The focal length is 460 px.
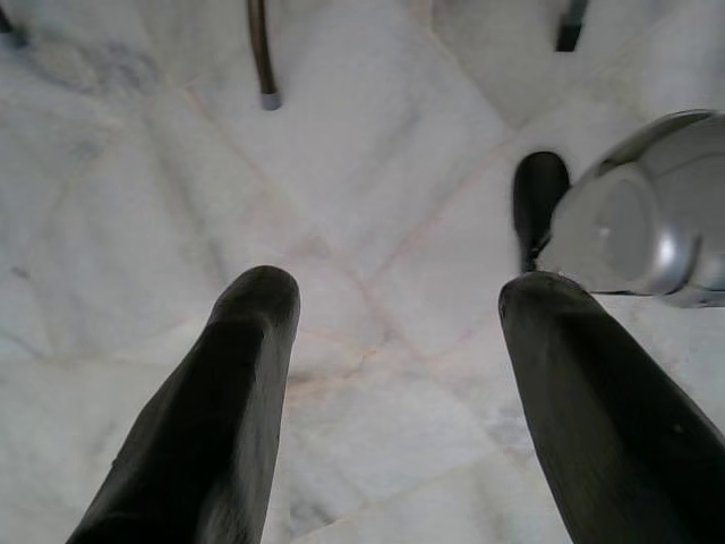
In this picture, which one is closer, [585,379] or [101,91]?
[585,379]

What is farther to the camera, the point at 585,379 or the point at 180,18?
the point at 180,18

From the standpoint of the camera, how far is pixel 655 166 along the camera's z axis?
8.80 inches

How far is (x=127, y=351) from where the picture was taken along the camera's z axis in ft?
2.404

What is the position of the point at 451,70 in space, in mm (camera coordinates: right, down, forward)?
(108, -243, 564)

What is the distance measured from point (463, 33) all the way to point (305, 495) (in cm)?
69.8

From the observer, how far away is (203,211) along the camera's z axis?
0.648 metres

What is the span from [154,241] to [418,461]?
50.4 cm

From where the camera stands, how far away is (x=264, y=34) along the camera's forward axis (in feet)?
1.675

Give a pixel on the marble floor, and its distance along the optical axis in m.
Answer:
(373, 170), 0.602 m

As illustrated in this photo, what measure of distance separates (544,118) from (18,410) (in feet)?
3.168

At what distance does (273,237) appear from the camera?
2.108 ft

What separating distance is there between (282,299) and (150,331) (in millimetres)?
698

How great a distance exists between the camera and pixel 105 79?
0.630 m

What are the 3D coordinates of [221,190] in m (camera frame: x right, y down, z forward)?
(-0.195, -0.109, 0.638)

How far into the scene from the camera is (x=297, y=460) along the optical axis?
717mm

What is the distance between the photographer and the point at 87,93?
638 millimetres

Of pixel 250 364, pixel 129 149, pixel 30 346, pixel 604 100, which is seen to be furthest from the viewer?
pixel 30 346
